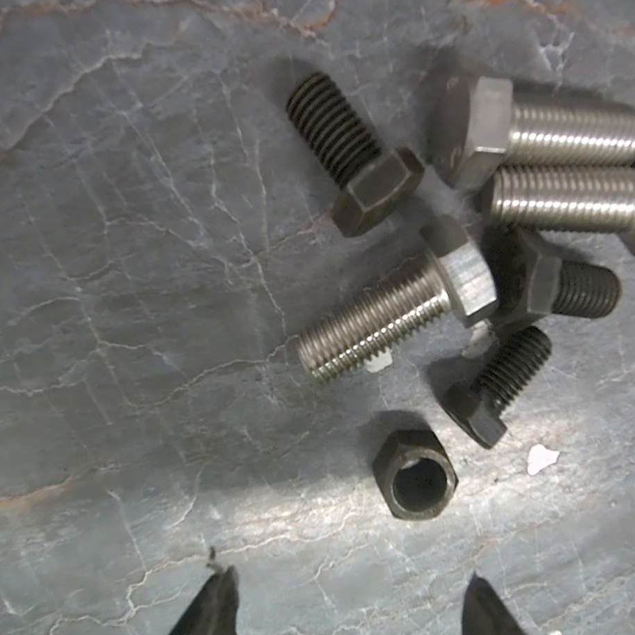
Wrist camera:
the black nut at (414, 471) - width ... 2 cm
